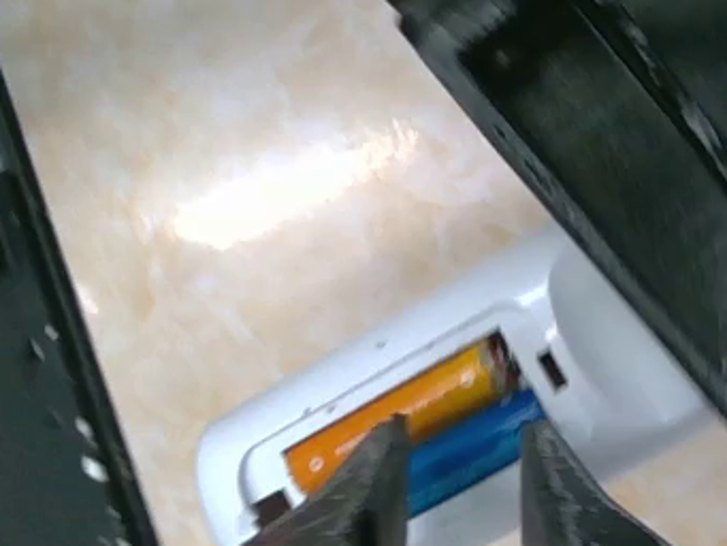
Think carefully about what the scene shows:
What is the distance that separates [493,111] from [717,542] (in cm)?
27.7

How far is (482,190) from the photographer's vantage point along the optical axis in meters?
0.395

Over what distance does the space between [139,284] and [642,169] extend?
0.317 meters

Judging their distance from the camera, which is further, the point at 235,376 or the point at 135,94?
the point at 135,94

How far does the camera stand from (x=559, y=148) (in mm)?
132

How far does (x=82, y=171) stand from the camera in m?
0.435

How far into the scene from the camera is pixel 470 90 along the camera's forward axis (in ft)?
0.415

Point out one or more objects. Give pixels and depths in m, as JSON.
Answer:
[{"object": "orange battery", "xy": [410, 404], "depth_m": 0.156}, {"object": "blue battery", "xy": [470, 451], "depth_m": 0.153}, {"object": "remote control", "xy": [608, 359], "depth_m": 0.147}]

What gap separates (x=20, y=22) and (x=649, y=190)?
1.312ft

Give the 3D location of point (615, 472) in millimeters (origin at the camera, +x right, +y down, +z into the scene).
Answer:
(43, 34, 153)

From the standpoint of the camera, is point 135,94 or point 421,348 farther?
point 135,94

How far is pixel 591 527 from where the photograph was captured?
0.315ft

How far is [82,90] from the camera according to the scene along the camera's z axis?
0.446 m

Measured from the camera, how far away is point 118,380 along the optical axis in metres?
0.407

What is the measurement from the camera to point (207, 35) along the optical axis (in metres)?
0.440

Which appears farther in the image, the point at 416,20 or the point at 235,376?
the point at 235,376

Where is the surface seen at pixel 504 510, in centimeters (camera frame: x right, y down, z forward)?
(2.4, 4.1, 15.6)

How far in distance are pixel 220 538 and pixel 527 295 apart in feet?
0.231
